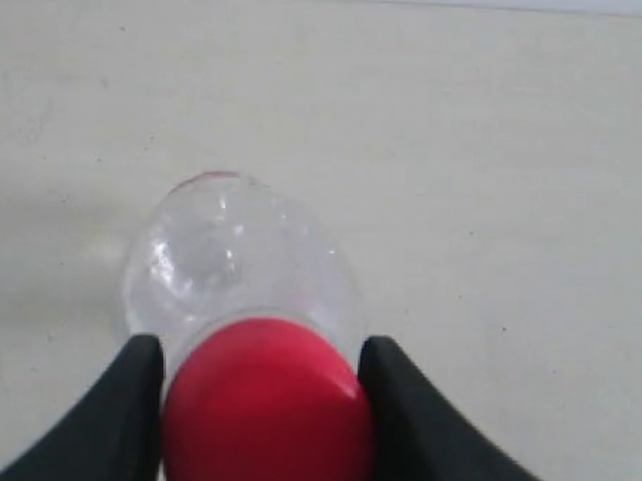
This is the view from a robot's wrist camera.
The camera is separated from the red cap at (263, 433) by 0.09 meters.
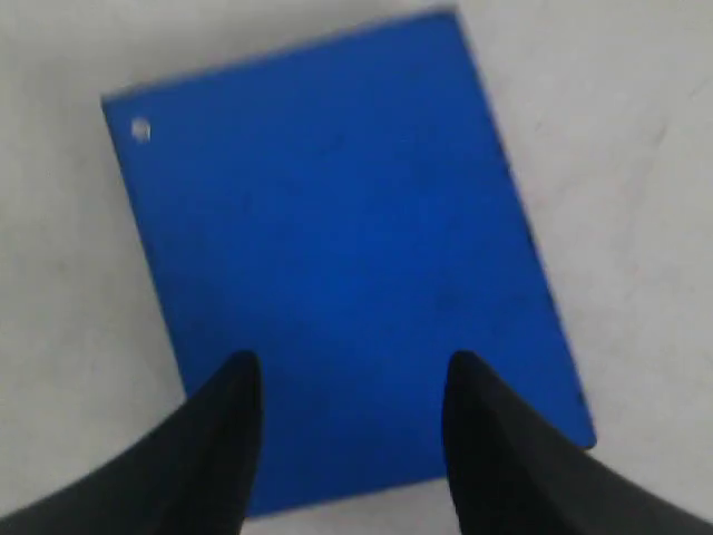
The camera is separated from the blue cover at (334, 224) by 0.20 meters.
